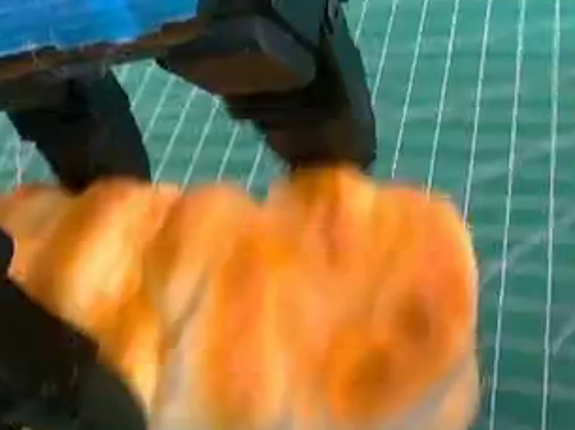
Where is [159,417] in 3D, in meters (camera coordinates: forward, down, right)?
(0.128, 0.035, -0.022)

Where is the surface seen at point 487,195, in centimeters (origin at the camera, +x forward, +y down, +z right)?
(19.1, -0.5, 4.9)

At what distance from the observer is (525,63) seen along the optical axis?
0.22 meters

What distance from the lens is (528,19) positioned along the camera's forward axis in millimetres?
228

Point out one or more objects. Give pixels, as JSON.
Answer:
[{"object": "elongated bread roll", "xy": [266, 327]}]

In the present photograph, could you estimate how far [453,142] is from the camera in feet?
0.67

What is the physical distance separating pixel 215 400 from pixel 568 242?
0.10 m

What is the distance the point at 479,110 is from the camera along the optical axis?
20.9cm

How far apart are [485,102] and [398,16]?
0.05m

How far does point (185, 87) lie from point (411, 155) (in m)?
0.08

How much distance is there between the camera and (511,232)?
0.18 metres

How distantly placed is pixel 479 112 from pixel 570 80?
25mm

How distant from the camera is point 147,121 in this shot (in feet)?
0.76

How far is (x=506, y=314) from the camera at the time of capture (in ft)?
0.56

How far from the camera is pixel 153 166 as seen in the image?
0.22 meters
